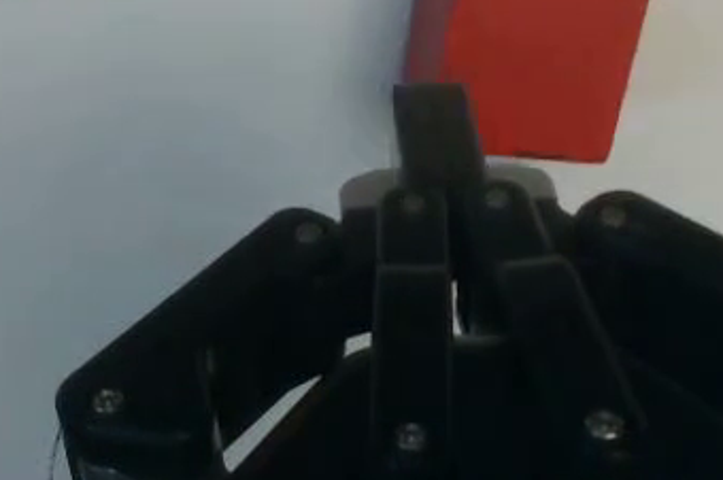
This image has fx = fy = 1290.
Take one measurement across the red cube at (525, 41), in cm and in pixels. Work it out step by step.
Actual size ≈ 5.9 cm
Edge pixels: (413, 22), (632, 59)
Size in pixels = sqrt((632 - 413)^2 + (59 - 22)^2) = 222 px
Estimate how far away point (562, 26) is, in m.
0.31
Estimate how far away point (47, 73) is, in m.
0.36
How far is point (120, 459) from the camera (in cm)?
15.8
